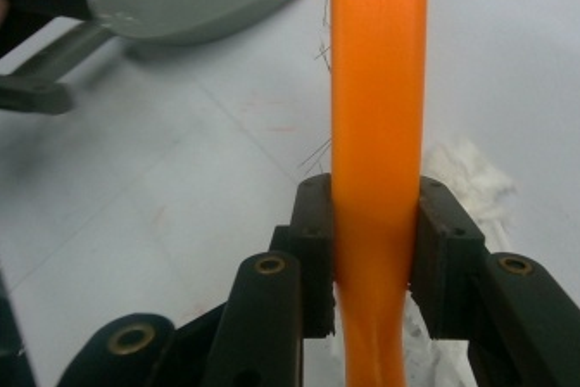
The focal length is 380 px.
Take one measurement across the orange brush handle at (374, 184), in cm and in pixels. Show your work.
Real size ~ 2.0 cm
Edges: (334, 184), (418, 184)
Size in pixels = 418 - 334 = 84 px
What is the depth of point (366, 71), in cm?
8.2
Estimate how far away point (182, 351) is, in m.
0.062
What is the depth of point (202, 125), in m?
0.277
